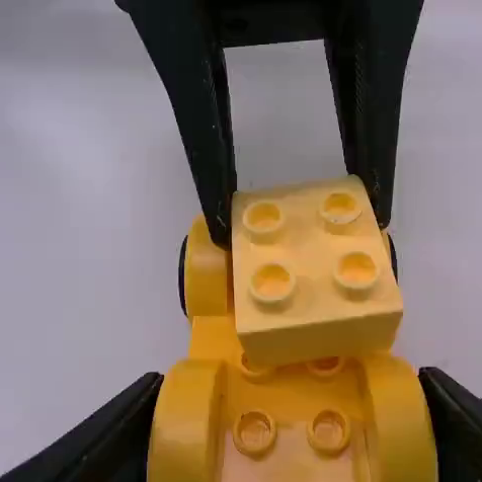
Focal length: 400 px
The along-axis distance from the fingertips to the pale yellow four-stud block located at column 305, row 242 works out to 0.008 metres.
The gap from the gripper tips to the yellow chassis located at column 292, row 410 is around 0.007 metres.
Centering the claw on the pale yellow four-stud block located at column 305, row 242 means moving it 0.002 metres to the right and 0.036 metres up.
